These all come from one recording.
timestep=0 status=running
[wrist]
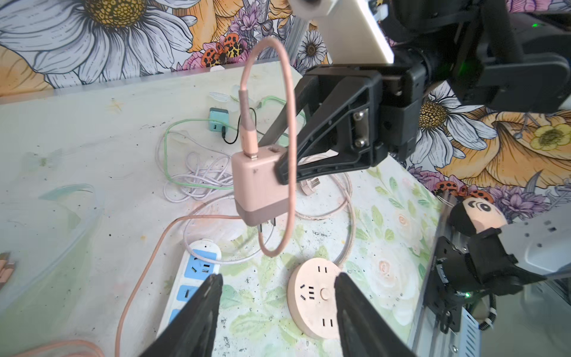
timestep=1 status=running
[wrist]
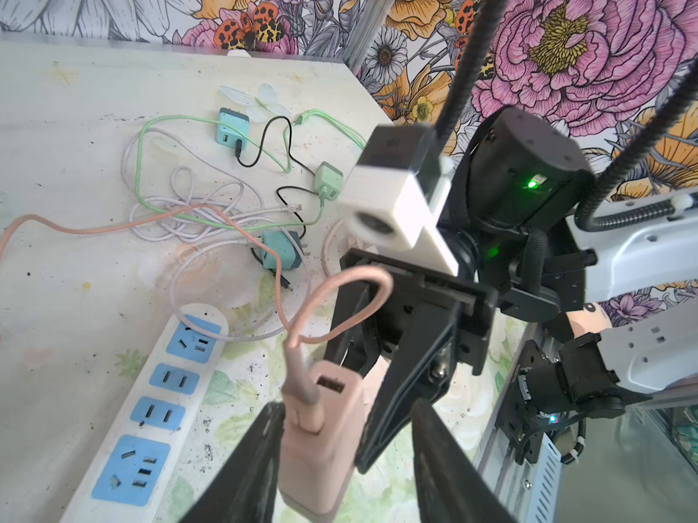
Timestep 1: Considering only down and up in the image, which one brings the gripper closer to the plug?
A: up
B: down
B
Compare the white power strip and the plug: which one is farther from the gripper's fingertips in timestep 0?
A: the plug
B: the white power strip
B
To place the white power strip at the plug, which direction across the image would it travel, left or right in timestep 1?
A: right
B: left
A
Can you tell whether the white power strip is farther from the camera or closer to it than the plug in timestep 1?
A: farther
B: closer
A
